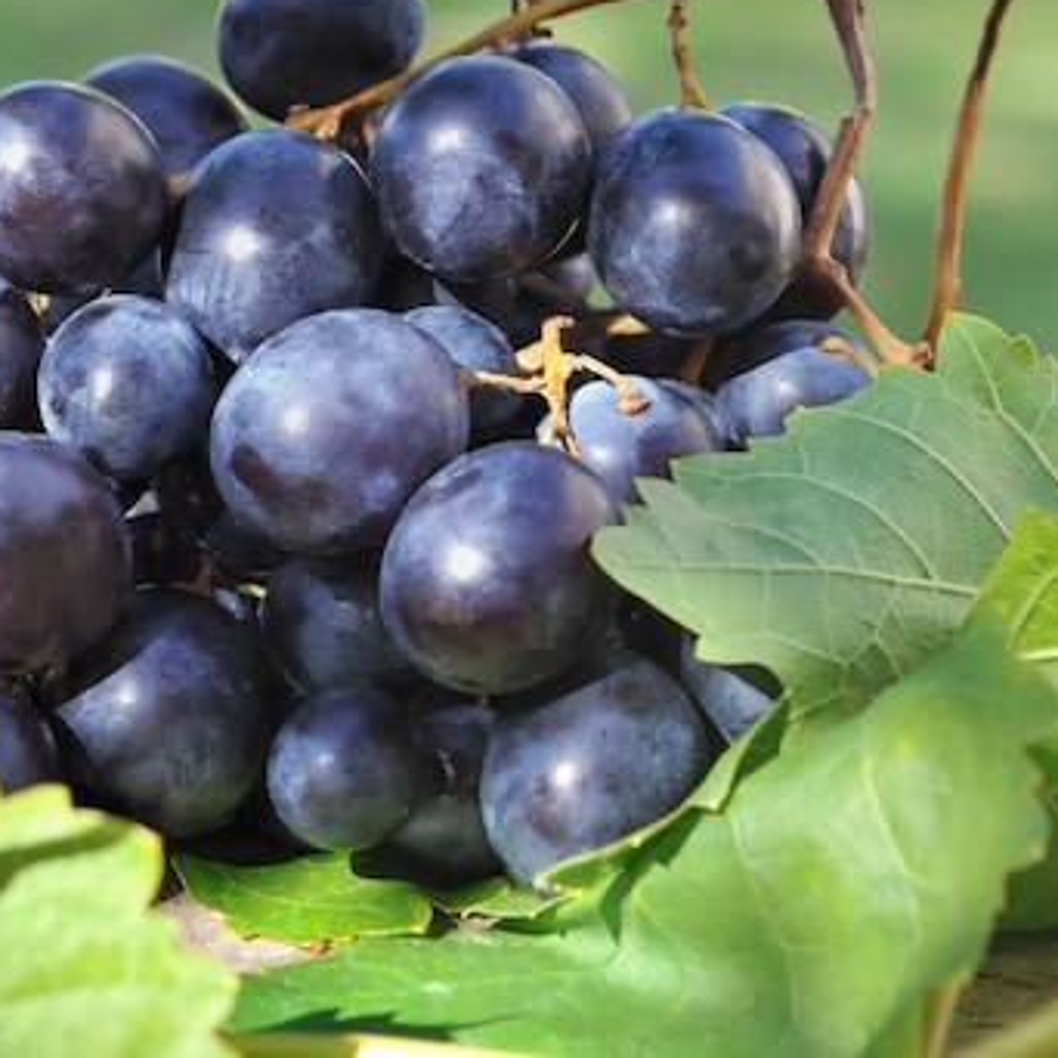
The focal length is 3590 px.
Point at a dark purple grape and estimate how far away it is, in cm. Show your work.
Position in the image: (335, 428)
Edge pixels: (230, 511), (437, 344)
Size in pixels = √((437 − 230)² + (511 − 344)²) = 266 px
Physical size ≈ 2.3 cm
Depth = focal length × physical size ÷ size in pixels = 3590 × 2.3 ÷ 266 = 31.0 cm
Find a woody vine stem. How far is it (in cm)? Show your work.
Position in the image: (852, 38)
Edge pixels: (295, 119), (1006, 13)
Size in pixels = √((1006 − 295)² + (119 − 13)²) = 719 px
Physical size ≈ 7.0 cm
Depth = focal length × physical size ÷ size in pixels = 3590 × 7.0 ÷ 719 = 35.0 cm
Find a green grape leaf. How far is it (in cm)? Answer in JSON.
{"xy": [873, 515], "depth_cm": 30.9}
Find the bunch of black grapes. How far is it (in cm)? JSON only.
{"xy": [273, 428], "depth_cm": 30.8}
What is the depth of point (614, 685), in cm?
30.9
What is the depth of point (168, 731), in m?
0.31
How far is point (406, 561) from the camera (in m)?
0.30
